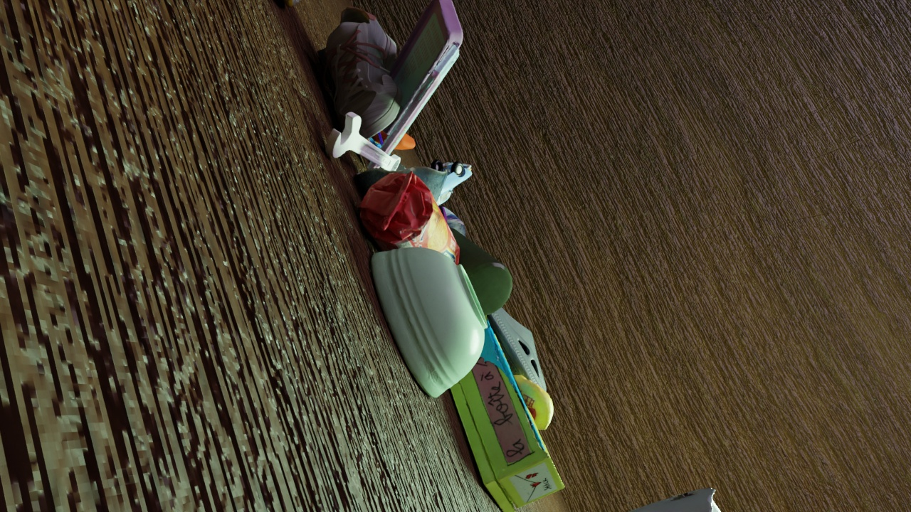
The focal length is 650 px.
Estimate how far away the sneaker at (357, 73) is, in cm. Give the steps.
Edges: (359, 9), (364, 137)
Real size parallel to the image plane ~ 15.9 cm
Apparent size = sqrt((364 - 359)**2 + (137 - 9)**2) = 128 px
Distance = focal length * real size / apparent size = 650 * 15.9 / 128 = 80.7 cm
